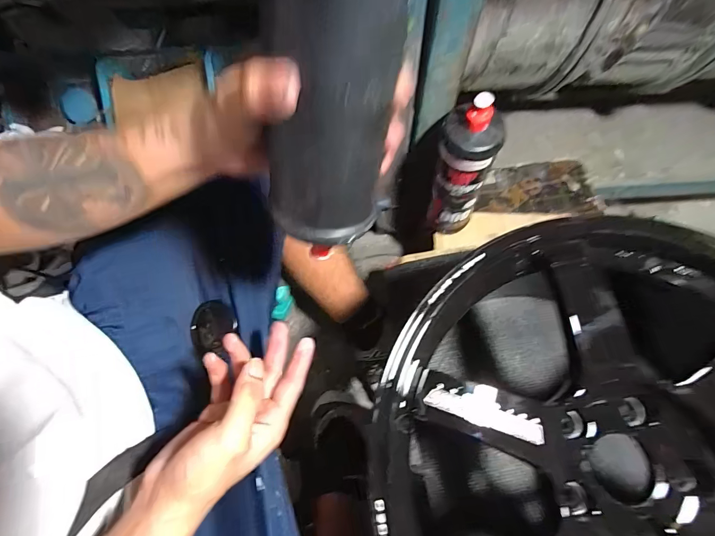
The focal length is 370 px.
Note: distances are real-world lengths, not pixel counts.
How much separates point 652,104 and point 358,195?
1.12m

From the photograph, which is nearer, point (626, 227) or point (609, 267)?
point (626, 227)

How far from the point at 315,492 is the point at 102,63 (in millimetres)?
852

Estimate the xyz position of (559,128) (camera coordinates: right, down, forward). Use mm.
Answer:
(510, -353, 944)

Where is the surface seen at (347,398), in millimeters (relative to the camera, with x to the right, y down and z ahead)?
(-18, 243, 694)

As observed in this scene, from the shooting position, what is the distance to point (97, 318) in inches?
16.73

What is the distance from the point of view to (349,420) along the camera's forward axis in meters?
0.62

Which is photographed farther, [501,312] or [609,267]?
[501,312]

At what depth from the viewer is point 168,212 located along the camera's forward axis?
63.5 centimetres

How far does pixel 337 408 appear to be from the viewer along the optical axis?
640 millimetres

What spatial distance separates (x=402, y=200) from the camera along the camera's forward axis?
821 mm

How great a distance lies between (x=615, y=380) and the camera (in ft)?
1.16

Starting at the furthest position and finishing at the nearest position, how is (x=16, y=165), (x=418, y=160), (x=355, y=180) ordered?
(x=418, y=160)
(x=16, y=165)
(x=355, y=180)

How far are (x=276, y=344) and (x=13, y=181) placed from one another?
0.25m

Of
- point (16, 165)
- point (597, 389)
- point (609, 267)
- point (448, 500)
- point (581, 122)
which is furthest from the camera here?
point (581, 122)

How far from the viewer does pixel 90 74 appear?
75.2 cm

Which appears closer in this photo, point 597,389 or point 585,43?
point 597,389

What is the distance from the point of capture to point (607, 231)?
39.4 cm

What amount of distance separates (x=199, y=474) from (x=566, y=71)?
77.5cm

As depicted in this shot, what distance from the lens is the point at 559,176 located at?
0.71 metres

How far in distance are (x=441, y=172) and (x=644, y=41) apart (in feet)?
1.44

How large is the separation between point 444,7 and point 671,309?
0.42 meters

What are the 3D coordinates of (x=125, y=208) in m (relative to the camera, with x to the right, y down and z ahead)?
(-0.197, -0.050, 0.317)
